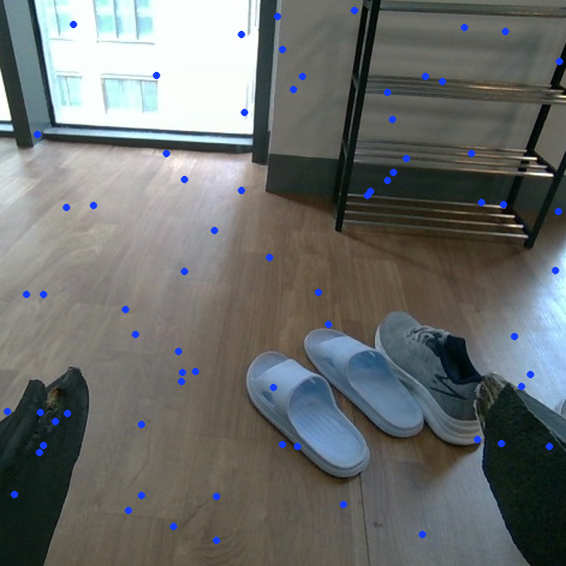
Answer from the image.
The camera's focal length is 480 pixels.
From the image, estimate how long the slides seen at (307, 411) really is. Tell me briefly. Roughly 22.7 cm.
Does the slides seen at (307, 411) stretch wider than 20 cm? no
